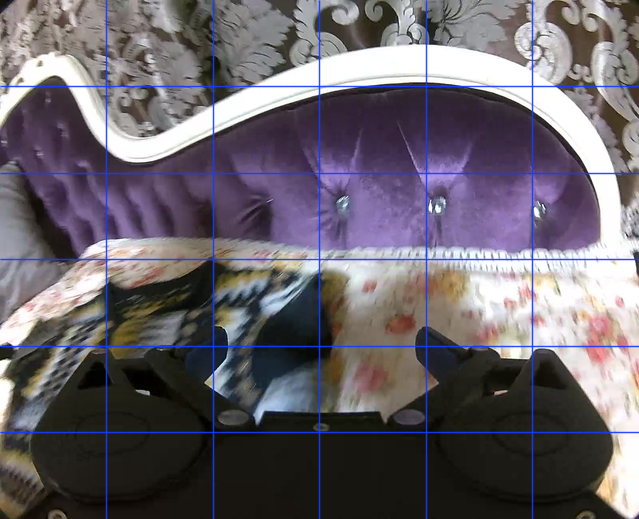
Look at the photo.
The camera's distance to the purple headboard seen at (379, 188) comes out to 252 mm.
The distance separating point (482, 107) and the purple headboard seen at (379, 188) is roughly 117 mm.
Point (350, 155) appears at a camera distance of 249 mm.
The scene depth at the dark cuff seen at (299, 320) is 215 mm.
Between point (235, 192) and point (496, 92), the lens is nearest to point (496, 92).
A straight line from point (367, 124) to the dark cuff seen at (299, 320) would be 170 mm long.
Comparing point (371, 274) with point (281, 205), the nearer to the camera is point (371, 274).
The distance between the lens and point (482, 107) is 194 mm.
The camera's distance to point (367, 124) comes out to 233 mm.
